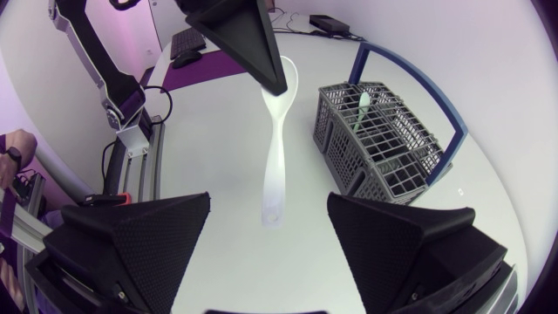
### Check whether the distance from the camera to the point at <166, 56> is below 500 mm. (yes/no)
no

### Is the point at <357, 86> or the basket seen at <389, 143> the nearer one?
the basket seen at <389, 143>

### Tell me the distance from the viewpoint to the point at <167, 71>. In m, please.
around 0.645 m

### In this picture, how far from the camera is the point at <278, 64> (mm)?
around 123 mm

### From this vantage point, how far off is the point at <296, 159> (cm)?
around 37.1 cm

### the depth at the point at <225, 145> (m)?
around 0.398 m

